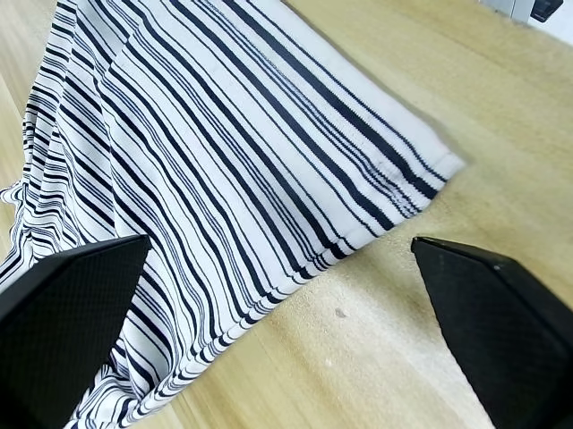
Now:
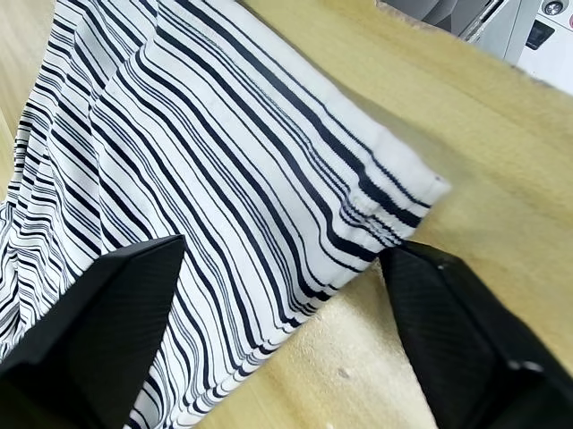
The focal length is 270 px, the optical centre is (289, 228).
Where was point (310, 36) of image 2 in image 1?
out of view
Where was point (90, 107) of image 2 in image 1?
[97, 81]
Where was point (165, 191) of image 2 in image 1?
[172, 160]
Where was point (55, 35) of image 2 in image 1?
[58, 16]
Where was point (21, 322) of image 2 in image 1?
hidden
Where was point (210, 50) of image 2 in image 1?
[212, 15]
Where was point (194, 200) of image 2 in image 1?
[199, 163]
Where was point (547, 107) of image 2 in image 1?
[529, 47]
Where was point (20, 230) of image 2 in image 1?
[34, 209]
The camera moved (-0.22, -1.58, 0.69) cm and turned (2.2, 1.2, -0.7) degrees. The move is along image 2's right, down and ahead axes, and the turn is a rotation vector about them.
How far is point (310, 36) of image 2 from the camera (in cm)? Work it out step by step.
Match in image 1: out of view, so can't triangulate
Estimated depth: about 10.8 cm
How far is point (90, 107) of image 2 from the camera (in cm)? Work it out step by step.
Match in image 1: (97, 81)
Lens distortion: small
Corrected for the turn = (97, 81) rotated by (-2.2, -1.2, 0.7) degrees = (94, 90)
Shift in y = 90 - 107 = -17 px
Pixels from centre = 90 - 228 = -138 px
Depth = (focal length * move down - pixels from centre * move ahead) / shift = (270 * (-1.58) - (-138) * 0.69) / (-17) = (-426.6 - (-95.22)) / (-17) = -331.38 / (-17) = 19.5 cm
